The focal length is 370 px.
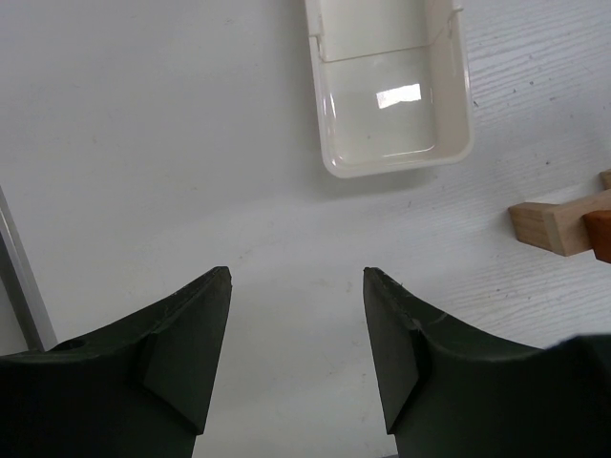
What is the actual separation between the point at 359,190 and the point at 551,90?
165mm

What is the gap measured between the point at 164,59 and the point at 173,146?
2.83 inches

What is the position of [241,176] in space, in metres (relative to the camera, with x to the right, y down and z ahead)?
(-0.057, -0.049, 0.316)

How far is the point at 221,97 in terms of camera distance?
1.016 ft

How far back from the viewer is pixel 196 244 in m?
0.328

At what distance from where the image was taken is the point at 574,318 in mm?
303

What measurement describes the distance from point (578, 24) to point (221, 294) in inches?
12.83

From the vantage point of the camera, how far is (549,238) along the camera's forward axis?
0.239m

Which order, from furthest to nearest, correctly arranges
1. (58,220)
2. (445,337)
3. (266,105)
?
1. (58,220)
2. (266,105)
3. (445,337)

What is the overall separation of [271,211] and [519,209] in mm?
195

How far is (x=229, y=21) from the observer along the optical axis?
30.2 cm

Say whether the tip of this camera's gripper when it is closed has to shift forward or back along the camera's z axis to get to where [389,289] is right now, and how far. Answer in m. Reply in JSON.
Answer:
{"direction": "back", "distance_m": 0.035}

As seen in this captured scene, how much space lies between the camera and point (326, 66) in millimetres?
296

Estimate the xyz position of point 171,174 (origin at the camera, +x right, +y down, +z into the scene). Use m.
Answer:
(-0.118, -0.052, 0.322)

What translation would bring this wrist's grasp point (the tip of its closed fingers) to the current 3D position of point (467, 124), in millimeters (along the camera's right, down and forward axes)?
(108, -87, 88)

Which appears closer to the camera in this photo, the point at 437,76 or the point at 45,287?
the point at 437,76

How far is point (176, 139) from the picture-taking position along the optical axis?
12.51 inches

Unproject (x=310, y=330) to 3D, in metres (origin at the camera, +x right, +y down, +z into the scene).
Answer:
(0.002, 0.084, 0.327)

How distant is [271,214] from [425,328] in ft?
0.800

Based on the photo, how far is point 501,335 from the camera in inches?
12.25

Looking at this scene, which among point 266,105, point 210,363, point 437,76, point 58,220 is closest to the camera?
point 210,363

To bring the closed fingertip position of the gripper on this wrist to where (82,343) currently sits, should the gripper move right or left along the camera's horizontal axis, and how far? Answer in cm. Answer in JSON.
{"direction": "left", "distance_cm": 4.1}

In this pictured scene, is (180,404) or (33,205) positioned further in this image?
(33,205)

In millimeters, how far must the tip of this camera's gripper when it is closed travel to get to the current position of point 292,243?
170

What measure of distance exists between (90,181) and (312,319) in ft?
0.761

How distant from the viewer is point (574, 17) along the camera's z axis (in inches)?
10.89

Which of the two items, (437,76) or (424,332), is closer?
(424,332)
